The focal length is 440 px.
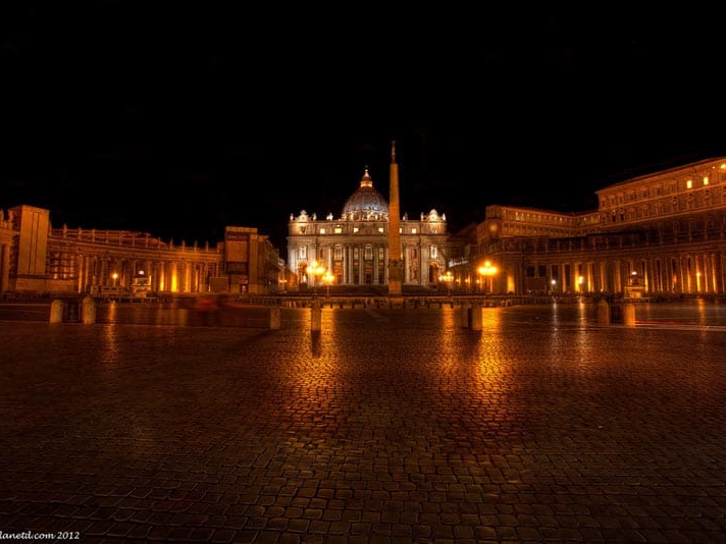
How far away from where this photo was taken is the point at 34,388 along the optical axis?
6.78 m

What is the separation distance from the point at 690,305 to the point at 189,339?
130 feet

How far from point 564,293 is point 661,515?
6116 cm

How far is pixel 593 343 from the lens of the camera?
12.3 metres

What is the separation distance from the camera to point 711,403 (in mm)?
5819

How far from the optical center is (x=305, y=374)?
26.3 ft

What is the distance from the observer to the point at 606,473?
12.3 ft

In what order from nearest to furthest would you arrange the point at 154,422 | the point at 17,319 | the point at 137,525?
the point at 137,525 → the point at 154,422 → the point at 17,319

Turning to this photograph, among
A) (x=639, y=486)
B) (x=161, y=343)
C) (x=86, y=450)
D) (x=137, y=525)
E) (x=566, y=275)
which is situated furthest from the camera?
(x=566, y=275)

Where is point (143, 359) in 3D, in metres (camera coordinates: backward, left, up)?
(-9.72, 4.77, -1.90)

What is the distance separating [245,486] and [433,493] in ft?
4.87

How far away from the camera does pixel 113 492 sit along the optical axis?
11.3ft

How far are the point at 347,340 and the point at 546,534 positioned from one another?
10.5 m

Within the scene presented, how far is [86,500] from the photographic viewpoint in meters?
3.31

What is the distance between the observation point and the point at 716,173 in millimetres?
63551

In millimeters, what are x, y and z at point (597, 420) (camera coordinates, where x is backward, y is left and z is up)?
(-5198, -2771, -1757)

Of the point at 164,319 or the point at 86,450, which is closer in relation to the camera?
the point at 86,450

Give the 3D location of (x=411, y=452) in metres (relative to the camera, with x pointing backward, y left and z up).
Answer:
(-4.21, -0.46, -1.72)

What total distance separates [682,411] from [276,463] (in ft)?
16.6

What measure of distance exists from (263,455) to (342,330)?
12.3 m

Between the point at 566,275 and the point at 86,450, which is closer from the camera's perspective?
the point at 86,450

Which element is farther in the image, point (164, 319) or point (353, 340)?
point (164, 319)

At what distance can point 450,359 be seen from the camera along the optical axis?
9.73m
